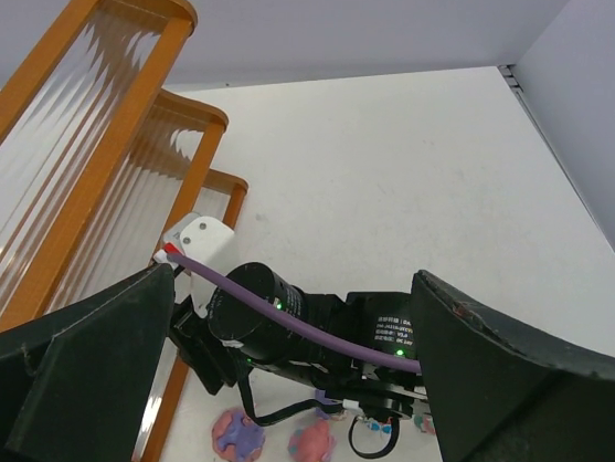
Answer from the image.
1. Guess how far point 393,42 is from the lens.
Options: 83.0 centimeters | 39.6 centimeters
83.0 centimeters
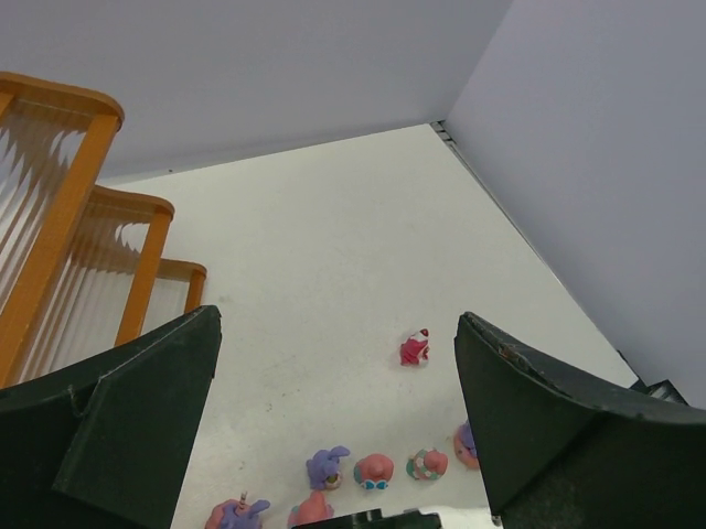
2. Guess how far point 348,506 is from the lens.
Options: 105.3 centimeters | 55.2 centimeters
55.2 centimeters
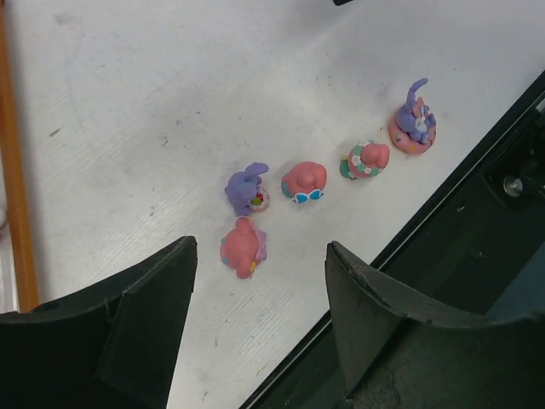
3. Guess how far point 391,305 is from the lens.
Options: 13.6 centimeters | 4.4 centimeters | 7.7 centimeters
7.7 centimeters
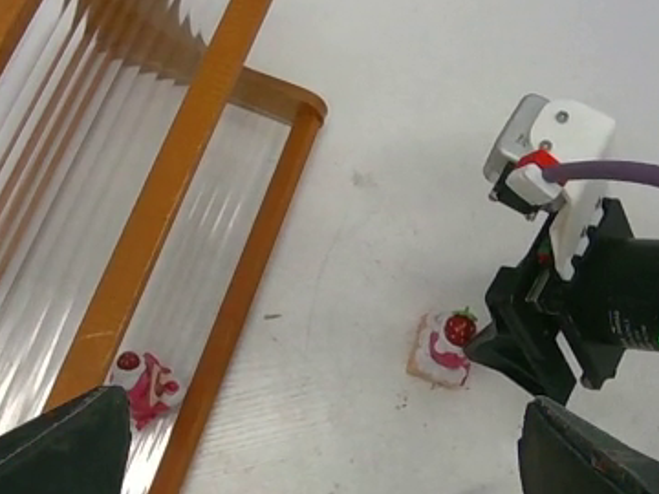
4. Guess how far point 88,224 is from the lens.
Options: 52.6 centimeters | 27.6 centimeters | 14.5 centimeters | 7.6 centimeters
52.6 centimeters
